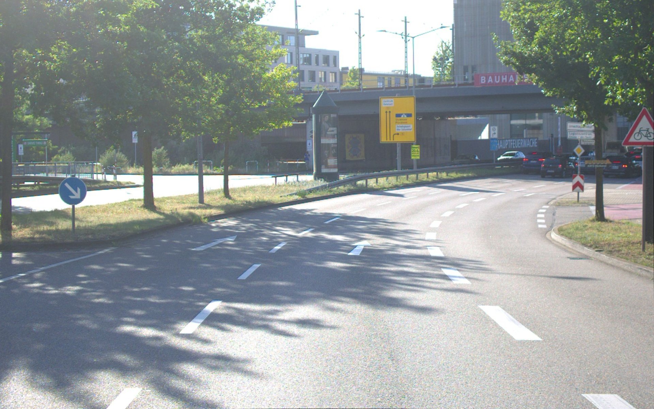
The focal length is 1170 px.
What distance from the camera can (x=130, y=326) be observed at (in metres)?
11.9

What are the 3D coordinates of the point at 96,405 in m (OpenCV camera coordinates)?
(-1.54, 1.37, 7.84)

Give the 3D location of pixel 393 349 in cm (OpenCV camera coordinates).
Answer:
(63, 136, 1071)

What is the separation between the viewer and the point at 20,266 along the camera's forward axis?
1881 centimetres

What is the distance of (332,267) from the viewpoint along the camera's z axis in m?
20.1

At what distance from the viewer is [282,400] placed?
323 inches

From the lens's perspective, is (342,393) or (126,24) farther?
(126,24)

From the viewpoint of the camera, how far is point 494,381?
9056 mm

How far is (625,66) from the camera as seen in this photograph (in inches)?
964

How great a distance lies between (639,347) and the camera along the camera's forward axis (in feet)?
35.7

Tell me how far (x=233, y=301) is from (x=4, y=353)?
4.70m

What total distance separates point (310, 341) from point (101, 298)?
164 inches

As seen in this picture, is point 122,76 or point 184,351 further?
point 122,76

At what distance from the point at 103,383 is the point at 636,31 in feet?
57.3

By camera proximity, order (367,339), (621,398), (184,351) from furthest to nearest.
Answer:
1. (367,339)
2. (184,351)
3. (621,398)

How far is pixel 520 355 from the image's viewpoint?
1044cm

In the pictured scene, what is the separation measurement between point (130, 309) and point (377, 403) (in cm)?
584

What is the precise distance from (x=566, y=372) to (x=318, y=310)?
184 inches

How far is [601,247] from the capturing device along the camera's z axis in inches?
960

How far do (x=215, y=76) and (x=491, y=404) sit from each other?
33.5m

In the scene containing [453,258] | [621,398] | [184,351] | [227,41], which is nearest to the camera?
[621,398]

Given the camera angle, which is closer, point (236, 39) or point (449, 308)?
point (449, 308)

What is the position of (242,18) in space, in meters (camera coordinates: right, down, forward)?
(-2.72, -5.95, 38.43)
